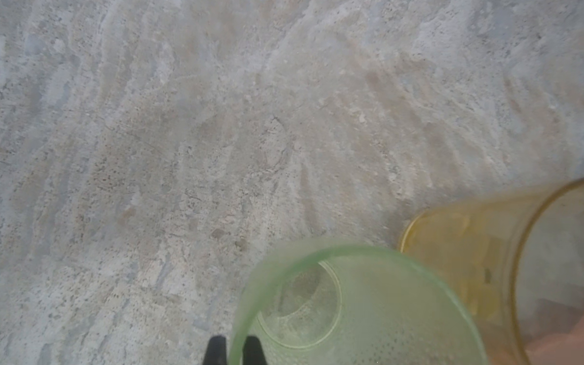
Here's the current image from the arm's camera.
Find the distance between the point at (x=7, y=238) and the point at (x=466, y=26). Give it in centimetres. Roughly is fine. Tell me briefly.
A string stretched from the point at (x=7, y=238) to the point at (x=466, y=26) would measure 28 cm.

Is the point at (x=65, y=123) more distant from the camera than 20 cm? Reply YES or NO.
NO

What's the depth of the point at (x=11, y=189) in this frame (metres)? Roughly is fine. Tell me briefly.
From where the picture was taken, the point at (x=11, y=189) is about 0.14 m away.

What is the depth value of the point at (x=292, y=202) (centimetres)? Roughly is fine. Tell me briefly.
The distance from the camera to the point at (x=292, y=202) is 18 cm.

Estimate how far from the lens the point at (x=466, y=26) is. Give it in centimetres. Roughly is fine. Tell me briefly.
The camera sees the point at (x=466, y=26) at a depth of 21 cm.

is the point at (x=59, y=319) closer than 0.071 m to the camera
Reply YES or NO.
NO

